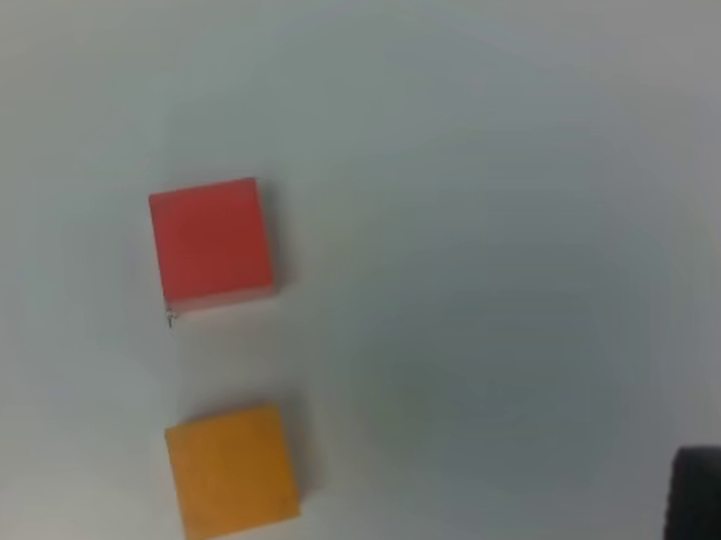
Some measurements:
The orange cube near column 231, row 459 has a width of 4.0 centimetres.
Width-wise, the red block comes in at 4.1 centimetres.
Measured point to point, the orange cube near column 231, row 459 and the red block near column 209, row 228 are 8.5 centimetres apart.
